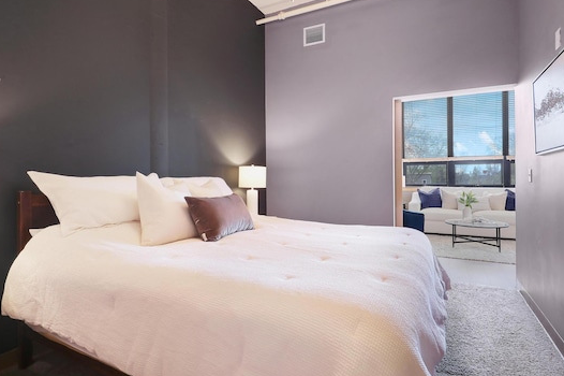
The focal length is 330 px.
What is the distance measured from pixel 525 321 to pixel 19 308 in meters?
3.21

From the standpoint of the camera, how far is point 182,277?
4.26 feet

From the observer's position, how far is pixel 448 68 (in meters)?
3.41

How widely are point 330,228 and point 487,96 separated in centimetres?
568

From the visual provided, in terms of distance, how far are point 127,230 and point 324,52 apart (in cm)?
320

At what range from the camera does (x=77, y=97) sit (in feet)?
7.30

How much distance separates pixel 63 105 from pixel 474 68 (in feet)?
12.0

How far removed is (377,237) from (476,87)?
2.24 metres

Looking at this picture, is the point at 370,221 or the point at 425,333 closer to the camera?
the point at 425,333

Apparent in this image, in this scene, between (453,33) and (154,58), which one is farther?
(453,33)

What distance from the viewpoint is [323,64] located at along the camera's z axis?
404 cm

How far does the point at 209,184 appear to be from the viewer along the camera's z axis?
2.77m

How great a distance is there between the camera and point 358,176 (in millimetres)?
3895

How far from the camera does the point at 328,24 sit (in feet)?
13.1

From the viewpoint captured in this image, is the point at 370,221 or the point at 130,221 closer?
the point at 130,221

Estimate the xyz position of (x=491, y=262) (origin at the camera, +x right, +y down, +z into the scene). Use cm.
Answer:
(255, 90, 403)

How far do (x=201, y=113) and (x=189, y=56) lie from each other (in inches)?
21.9

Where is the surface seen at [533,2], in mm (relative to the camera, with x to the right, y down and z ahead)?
(2013, -1485, 2597)

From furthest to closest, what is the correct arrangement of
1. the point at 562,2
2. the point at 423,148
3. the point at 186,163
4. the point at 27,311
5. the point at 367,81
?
the point at 423,148, the point at 367,81, the point at 186,163, the point at 562,2, the point at 27,311

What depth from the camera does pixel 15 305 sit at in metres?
1.67

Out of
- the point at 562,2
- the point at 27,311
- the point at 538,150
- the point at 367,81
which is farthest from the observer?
the point at 367,81

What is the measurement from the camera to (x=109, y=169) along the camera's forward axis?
97.1 inches

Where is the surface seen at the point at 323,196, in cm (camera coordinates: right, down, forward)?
(52, 10, 411)
